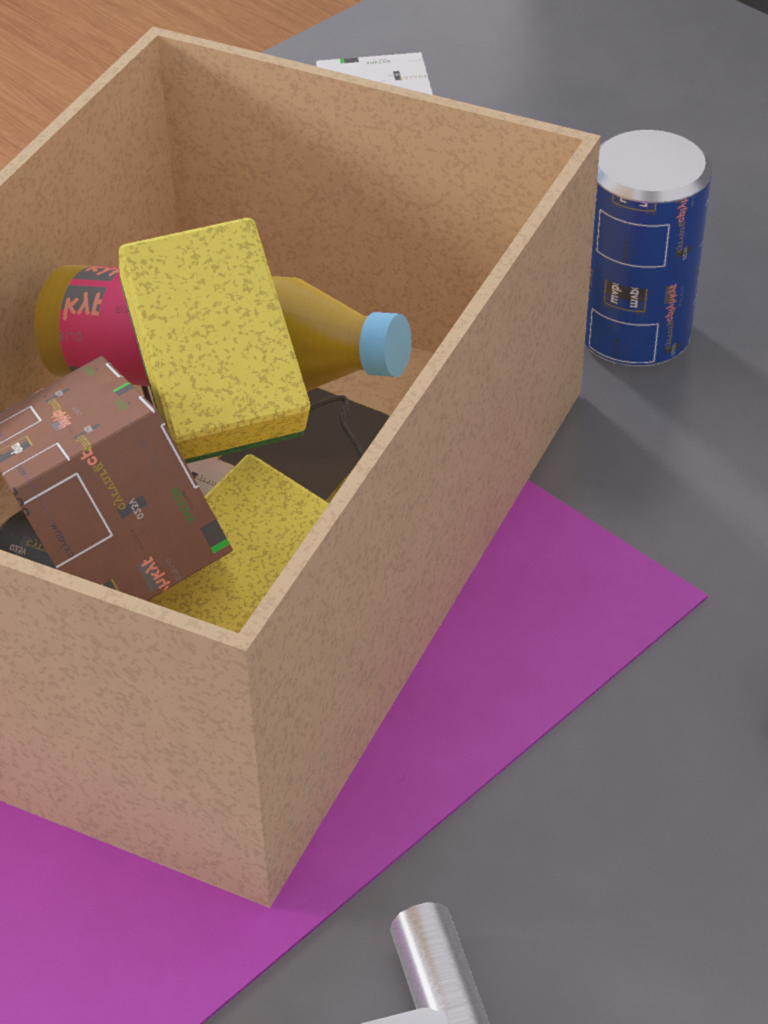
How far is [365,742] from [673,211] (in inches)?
13.30

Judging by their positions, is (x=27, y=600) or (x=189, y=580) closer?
(x=27, y=600)

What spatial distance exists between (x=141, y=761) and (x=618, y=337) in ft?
1.37

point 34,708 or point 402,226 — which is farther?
point 402,226

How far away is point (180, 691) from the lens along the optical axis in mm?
771

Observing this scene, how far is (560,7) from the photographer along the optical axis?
1.40 meters

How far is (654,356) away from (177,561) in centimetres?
38.6

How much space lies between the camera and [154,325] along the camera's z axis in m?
0.87

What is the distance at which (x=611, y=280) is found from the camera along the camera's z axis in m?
1.07

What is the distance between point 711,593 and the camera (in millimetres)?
987

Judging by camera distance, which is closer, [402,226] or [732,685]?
[732,685]

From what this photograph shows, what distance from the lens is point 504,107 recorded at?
51.57 inches

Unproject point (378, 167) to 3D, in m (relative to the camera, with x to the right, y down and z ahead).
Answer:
(-0.003, -0.186, 1.046)

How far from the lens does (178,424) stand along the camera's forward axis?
0.85 metres

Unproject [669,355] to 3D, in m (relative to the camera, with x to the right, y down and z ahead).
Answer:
(0.163, -0.089, 1.110)

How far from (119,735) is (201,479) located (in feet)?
0.60

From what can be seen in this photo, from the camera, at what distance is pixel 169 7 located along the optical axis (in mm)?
2813
